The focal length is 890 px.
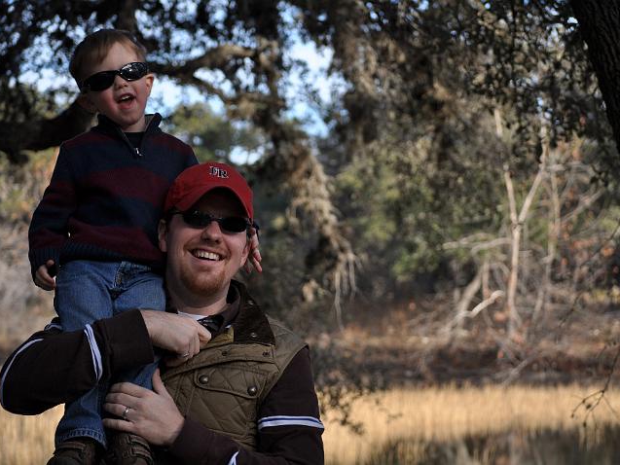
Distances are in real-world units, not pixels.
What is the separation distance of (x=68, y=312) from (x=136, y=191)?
1.61ft

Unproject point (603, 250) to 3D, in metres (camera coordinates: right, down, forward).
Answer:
(5.15, 0.32, 15.52)

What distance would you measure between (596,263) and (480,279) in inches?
368

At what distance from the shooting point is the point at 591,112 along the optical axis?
24.5 feet

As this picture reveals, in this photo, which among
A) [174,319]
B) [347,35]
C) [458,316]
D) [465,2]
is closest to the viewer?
[174,319]

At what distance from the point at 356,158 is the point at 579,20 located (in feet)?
29.6

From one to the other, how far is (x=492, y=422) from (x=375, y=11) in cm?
723

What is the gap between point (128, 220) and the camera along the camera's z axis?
3.14 metres

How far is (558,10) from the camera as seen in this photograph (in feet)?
18.4

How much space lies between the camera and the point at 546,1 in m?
5.69

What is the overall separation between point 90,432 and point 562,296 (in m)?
18.4

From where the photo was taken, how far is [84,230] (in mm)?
3178

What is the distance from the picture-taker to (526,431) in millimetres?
11933

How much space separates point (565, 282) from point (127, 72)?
19.0 metres

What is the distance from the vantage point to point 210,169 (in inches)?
117

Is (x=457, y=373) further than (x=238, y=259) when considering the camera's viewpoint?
Yes

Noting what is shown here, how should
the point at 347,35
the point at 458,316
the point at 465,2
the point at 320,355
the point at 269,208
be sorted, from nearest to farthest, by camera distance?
the point at 465,2, the point at 347,35, the point at 320,355, the point at 458,316, the point at 269,208

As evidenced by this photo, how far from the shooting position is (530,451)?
1065 centimetres

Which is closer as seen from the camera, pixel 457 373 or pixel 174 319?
pixel 174 319

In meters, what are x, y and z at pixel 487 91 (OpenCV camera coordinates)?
(1.36, -1.08, 6.83)

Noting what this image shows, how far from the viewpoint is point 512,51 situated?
19.8 ft

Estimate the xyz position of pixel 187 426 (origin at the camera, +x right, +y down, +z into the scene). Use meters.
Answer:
(-0.39, 0.61, 2.80)

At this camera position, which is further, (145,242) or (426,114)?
(426,114)
